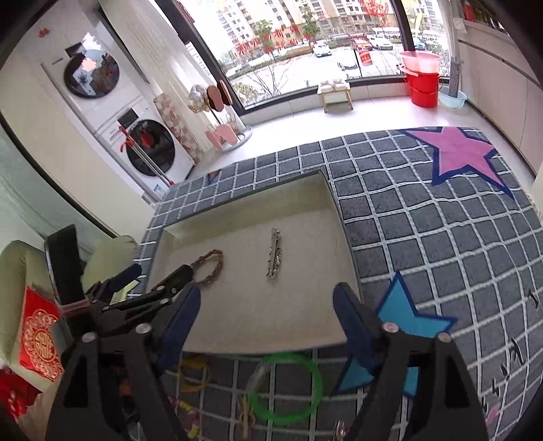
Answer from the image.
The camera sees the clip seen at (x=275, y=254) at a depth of 25 centimeters.
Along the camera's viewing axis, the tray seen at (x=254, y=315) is 22 centimeters out.
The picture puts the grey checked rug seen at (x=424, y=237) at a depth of 19 centimeters.
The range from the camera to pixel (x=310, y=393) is 15 centimeters.
